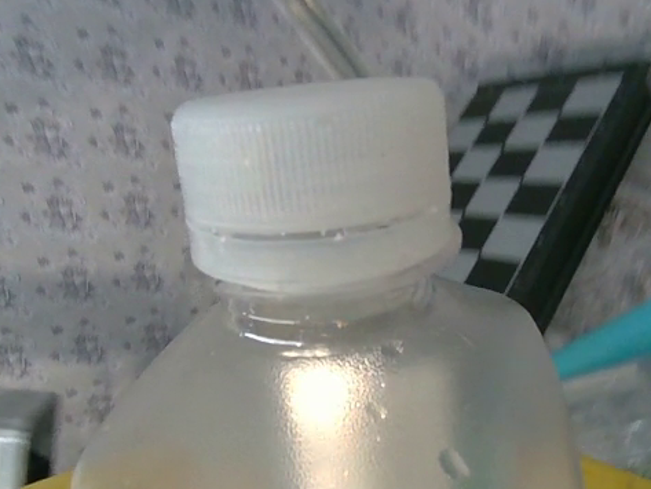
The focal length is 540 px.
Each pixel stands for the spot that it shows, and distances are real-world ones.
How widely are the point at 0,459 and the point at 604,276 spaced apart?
0.39 m

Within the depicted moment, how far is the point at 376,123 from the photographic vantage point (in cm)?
6.7

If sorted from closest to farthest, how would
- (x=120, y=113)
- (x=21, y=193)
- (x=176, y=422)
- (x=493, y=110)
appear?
1. (x=176, y=422)
2. (x=493, y=110)
3. (x=21, y=193)
4. (x=120, y=113)

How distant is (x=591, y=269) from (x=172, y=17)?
1.822 feet

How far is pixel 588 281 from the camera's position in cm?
40.7

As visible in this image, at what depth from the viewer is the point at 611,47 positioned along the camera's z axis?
0.51 metres

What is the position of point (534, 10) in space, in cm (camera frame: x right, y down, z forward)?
(20.6, -23.0, 53.5)

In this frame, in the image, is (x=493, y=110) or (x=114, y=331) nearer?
(x=493, y=110)

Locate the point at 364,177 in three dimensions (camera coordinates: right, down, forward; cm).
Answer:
(0.5, -0.8, 6.7)

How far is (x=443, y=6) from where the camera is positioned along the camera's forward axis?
1.991ft

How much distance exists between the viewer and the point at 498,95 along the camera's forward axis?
56.2 centimetres

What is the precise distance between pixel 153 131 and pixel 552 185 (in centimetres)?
47.6

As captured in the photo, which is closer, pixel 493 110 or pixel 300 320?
pixel 300 320

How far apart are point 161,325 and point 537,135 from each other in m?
0.52

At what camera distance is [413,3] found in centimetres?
63.3

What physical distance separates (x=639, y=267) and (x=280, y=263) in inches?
15.61

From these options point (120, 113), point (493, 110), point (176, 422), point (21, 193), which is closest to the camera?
point (176, 422)

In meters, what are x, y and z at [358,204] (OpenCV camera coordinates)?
(0.004, -0.005, 0.068)

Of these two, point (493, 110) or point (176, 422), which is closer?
point (176, 422)

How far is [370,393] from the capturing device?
0.07 meters

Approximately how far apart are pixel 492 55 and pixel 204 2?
1.179ft

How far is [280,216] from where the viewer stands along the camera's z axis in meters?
0.07

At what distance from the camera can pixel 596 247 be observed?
421 mm
